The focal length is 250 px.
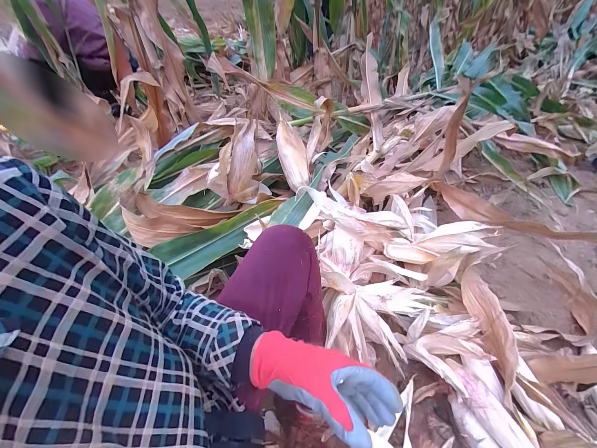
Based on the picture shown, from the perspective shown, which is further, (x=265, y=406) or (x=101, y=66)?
(x=101, y=66)

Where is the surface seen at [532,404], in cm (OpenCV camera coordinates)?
(52.9, 40.8, 57.0)

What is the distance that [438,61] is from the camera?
1417 mm

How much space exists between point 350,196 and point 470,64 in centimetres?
162.6

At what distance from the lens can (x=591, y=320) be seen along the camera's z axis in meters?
0.760

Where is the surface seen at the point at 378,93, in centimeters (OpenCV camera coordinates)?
(43.7, -71.2, 138.3)

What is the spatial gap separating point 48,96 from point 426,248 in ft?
8.146

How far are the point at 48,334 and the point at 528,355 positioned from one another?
92.5 centimetres

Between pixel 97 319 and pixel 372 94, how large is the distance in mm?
1405

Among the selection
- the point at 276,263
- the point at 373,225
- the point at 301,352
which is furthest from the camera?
the point at 373,225

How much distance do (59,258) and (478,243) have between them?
861mm

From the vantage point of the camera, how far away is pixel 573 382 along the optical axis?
59.8 centimetres

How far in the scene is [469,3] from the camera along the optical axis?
1777mm

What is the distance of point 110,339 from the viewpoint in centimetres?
21.6

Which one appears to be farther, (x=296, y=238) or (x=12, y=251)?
(x=296, y=238)

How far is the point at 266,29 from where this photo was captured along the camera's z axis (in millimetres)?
1239

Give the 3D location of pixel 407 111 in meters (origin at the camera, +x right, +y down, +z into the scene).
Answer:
(0.509, -0.526, 1.181)

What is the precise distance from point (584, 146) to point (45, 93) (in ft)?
11.842

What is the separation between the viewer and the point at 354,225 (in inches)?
24.23

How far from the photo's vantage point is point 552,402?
0.496 meters

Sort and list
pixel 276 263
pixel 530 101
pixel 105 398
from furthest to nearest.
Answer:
pixel 530 101, pixel 276 263, pixel 105 398

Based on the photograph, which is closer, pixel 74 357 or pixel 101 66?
pixel 74 357

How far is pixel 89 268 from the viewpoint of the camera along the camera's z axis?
0.226 meters
